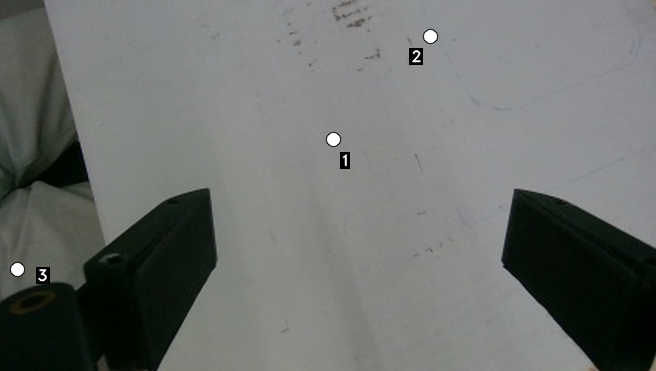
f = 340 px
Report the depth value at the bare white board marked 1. I'd say 0.264 metres.
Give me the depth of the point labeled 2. I'd estimate 0.288 metres.
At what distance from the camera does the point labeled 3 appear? Approximately 0.334 metres.
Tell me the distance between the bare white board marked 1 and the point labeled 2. Roughly 0.127 metres.
